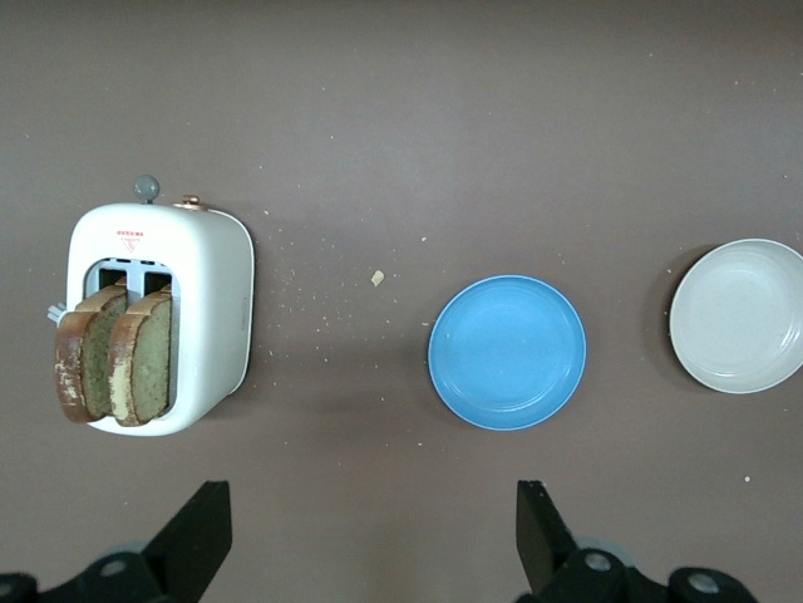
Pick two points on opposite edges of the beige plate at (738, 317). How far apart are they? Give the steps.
Real span: about 19.5 cm
Edges: (735, 241), (735, 393)
Apparent span = 393 - 241 = 152 px
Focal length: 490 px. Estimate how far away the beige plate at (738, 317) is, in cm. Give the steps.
Depth = focal length * real span / apparent span = 490 * 19.5 / 152 = 62.9 cm
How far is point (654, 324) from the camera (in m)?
0.628
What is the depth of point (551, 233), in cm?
60.9
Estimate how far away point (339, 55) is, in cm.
57.4
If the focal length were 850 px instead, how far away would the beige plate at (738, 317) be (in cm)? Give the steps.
Depth = focal length * real span / apparent span = 850 * 19.5 / 152 = 109.0 cm
